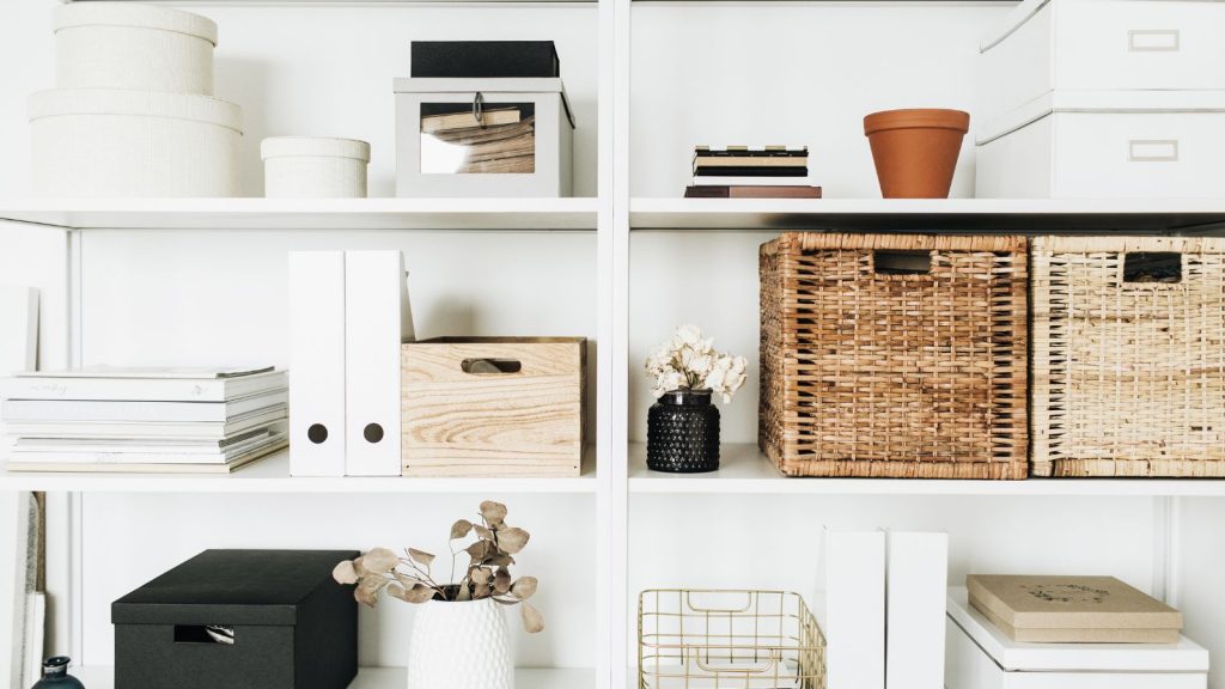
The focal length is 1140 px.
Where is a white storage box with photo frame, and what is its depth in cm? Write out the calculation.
Position in the image: (482, 138)
Edge pixels: (396, 136), (572, 139)
Size in pixels = √((572 − 396)² + (139 − 136)²) = 176 px
Real size ≈ 24.7 cm
Distance = focal length × real size / size in pixels = 1140 × 24.7 / 176 = 160.0 cm
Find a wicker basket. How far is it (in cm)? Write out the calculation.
Position in the image: (894, 355)
Edge pixels: (761, 339), (1023, 373)
Size in pixels = √((1023 − 761)² + (373 − 339)²) = 264 px
Real size ≈ 36.2 cm
Distance = focal length × real size / size in pixels = 1140 × 36.2 / 264 = 156.3 cm
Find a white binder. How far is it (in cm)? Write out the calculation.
Position in the image: (316, 364)
Edge pixels: (316, 251), (316, 475)
Size in pixels = 475 − 251 = 224 px
Real size ≈ 30.6 cm
Distance = focal length × real size / size in pixels = 1140 × 30.6 / 224 = 155.7 cm
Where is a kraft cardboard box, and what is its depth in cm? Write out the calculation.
Position in the image: (1072, 608)
Edge pixels: (969, 596), (1180, 623)
Size in pixels = √((1180 − 969)² + (623 − 596)²) = 213 px
Real size ≈ 30.7 cm
Distance = focal length × real size / size in pixels = 1140 × 30.7 / 213 = 164.3 cm
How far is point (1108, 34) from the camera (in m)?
1.558
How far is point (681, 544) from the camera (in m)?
1.914
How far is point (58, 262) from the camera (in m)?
1.893
